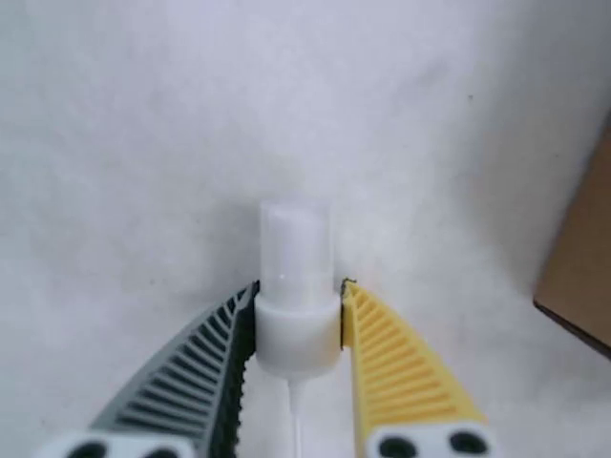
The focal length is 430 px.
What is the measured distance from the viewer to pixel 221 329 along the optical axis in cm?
10.7

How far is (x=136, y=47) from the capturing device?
112 millimetres

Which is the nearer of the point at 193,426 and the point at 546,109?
the point at 193,426

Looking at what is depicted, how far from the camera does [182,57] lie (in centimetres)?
11.3

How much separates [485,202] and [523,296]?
3.3cm

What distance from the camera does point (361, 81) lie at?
11.6 centimetres

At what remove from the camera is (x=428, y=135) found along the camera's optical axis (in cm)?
12.0

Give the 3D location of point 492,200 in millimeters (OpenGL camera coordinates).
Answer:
(56, 7, -126)

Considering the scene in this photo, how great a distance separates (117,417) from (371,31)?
4.16 inches

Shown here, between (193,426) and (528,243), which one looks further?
(528,243)

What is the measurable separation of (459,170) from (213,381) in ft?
0.282

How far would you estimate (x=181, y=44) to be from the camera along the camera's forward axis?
0.366ft

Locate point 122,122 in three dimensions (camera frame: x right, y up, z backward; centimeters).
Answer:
(-4.6, 2.7, -11.6)

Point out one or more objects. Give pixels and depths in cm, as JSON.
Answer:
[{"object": "box", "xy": [582, 259], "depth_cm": 12.1}]

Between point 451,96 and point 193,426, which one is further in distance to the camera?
point 451,96

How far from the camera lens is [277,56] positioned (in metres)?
0.114

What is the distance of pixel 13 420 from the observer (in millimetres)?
140

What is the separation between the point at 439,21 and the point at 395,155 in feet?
0.117
